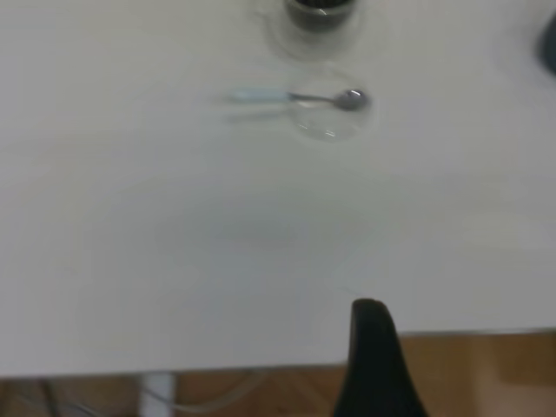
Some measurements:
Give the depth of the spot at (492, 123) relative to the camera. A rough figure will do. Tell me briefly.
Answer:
It's 22 inches away.
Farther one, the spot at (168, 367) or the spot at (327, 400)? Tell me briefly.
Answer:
My answer is the spot at (327, 400).
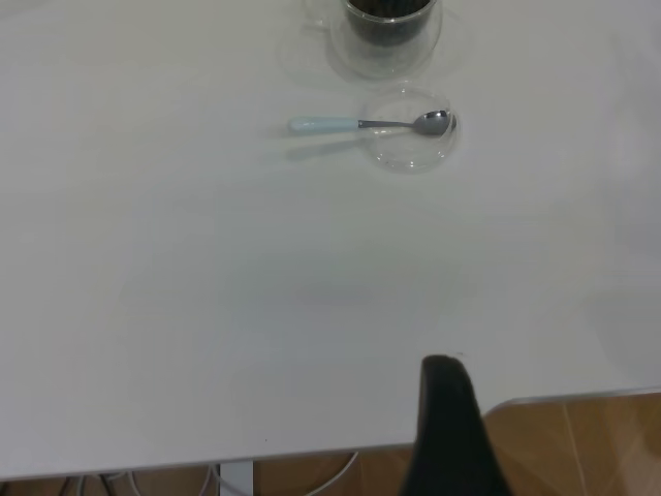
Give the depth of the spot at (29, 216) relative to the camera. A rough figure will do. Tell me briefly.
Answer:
It's 21 inches away.
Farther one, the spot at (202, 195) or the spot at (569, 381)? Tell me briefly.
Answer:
My answer is the spot at (202, 195).
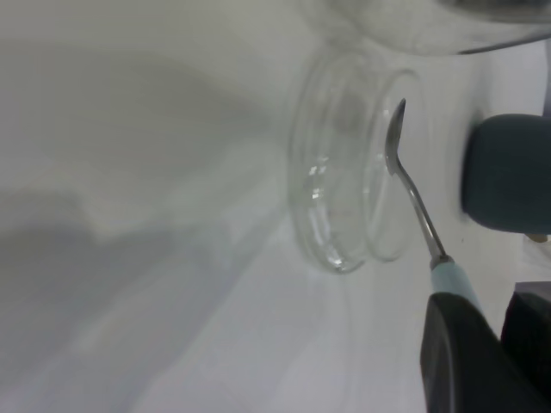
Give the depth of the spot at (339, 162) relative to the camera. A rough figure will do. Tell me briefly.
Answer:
It's 9 inches away.
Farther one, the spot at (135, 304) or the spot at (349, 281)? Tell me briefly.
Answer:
My answer is the spot at (349, 281).
